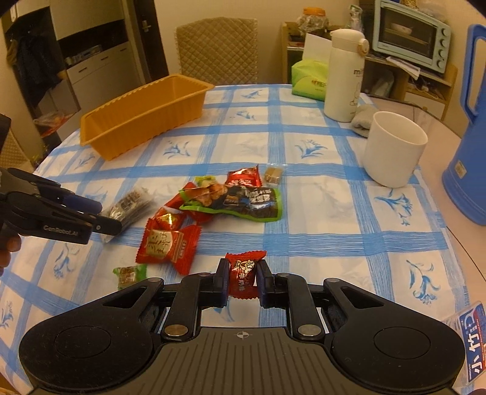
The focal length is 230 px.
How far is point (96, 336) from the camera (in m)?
0.046
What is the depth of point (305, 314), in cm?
6.5
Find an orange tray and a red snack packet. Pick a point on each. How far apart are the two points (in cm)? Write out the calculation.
Orange tray: pixel (108, 121), depth ≈ 45.6 cm
Red snack packet: pixel (242, 263), depth ≈ 13.1 cm
Gap across the image ≈ 41.1 cm
Depth gap = 45.6 - 13.1 = 32.5 cm
Straight-line distance = sqrt(gap across the image^2 + depth gap^2) = sqrt(41.1^2 + 32.5^2) = 52.4 cm
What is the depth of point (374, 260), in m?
0.208
